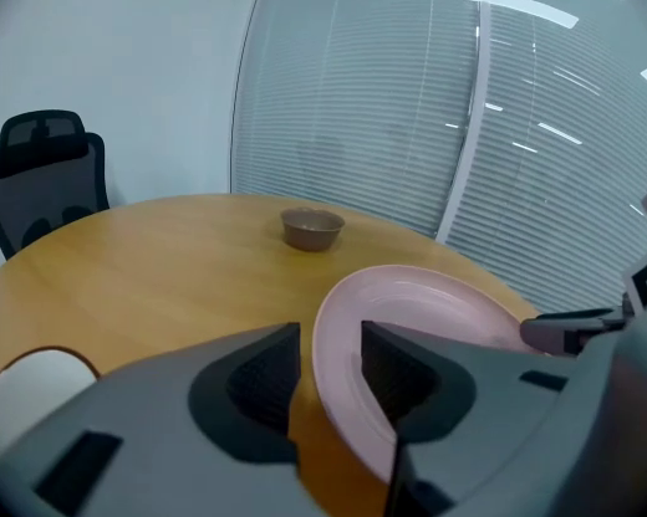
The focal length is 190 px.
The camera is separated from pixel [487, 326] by 6.2 in.
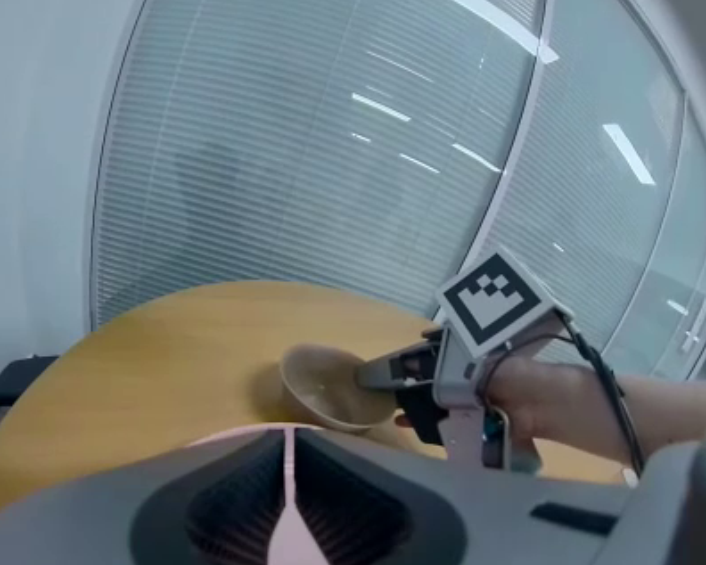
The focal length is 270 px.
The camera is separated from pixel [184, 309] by 12.2 in.
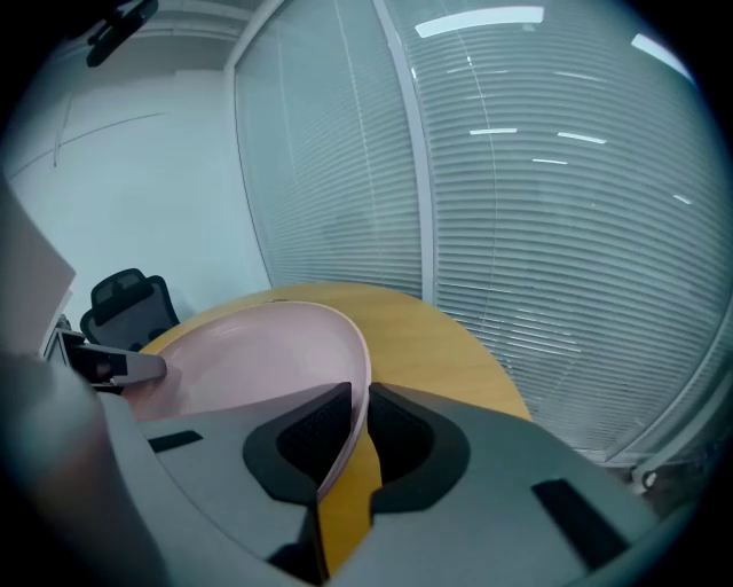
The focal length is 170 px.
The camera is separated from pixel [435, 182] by 14.4 in.
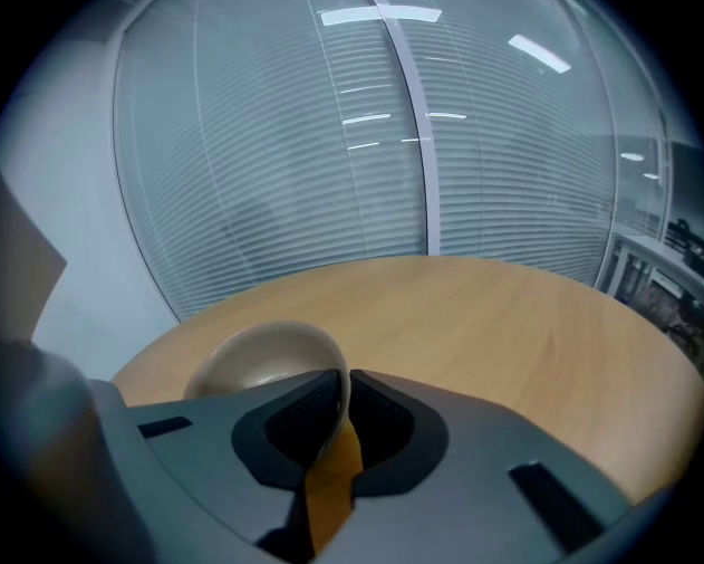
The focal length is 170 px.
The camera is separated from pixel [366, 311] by 8.5 in.
